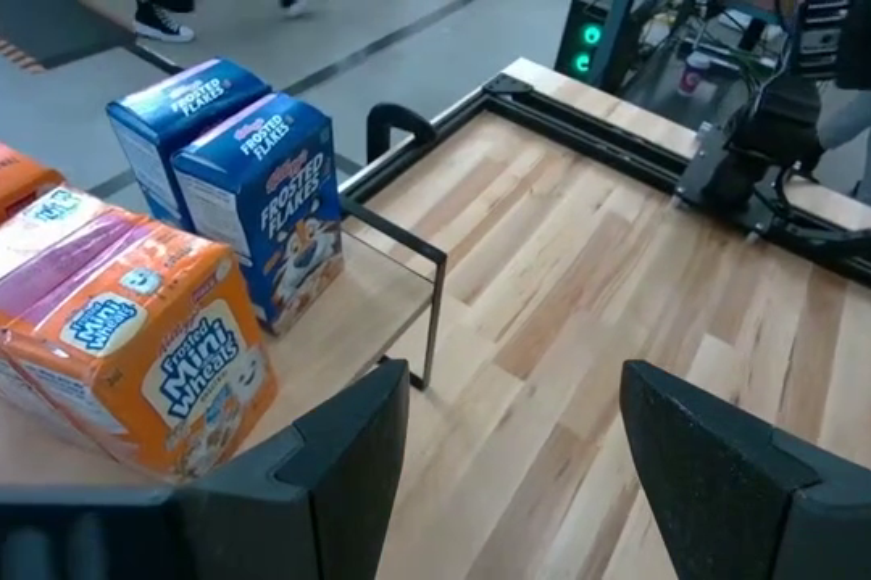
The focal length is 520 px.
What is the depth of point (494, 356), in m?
0.514
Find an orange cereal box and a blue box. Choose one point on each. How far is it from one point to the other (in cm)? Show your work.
Orange cereal box: at (136, 345), depth ≈ 18.4 cm
Blue box: at (168, 113), depth ≈ 25.7 cm
Difference in the image plane ≈ 11.3 cm
Depth difference = 25.7 - 18.4 = 7.3 cm
Total distance = √(difference in the image plane² + depth difference²) = √(11.3² + 7.3²) = 13.5 cm
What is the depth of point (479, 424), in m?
0.467
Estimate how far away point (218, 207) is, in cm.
24.9
